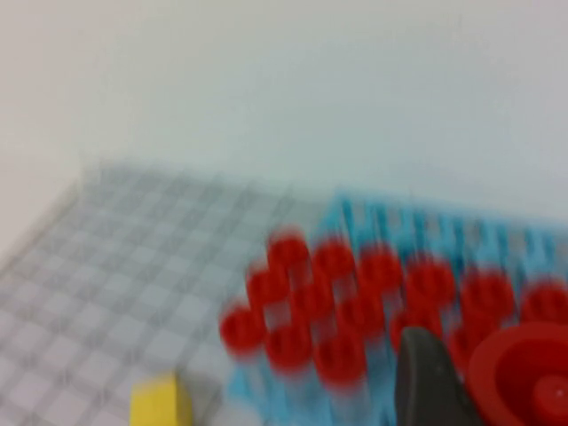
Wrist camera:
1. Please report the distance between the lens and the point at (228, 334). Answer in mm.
322 mm
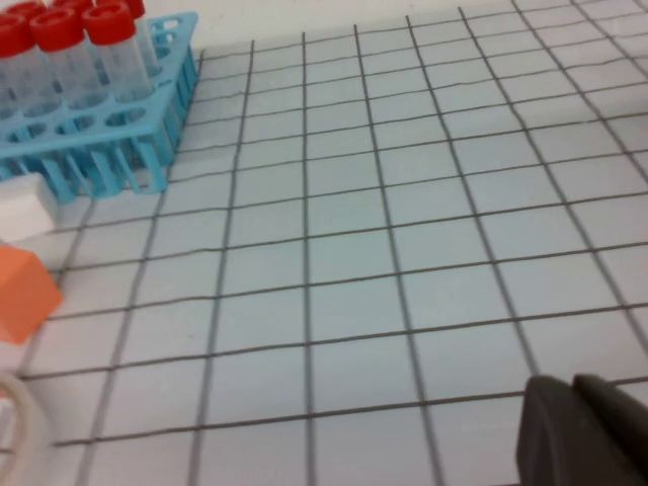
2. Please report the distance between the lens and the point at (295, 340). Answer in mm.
286 mm
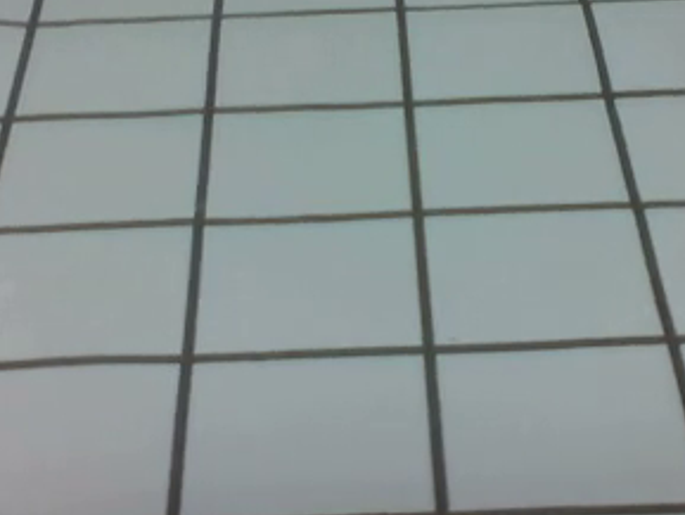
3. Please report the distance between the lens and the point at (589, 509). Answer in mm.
255 mm
